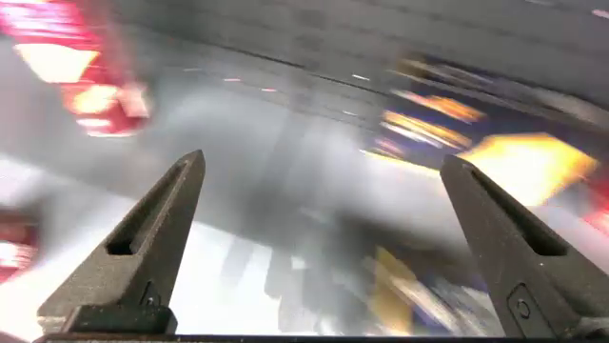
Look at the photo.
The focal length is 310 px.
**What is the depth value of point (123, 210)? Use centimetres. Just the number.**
29.6

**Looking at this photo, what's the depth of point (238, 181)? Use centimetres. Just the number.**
32.5

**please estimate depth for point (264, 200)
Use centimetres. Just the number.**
31.5

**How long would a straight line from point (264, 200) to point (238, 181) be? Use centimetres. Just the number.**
3.5

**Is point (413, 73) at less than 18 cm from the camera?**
no

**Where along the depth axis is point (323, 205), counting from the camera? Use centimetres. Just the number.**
31.6

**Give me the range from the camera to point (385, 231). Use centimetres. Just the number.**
30.2

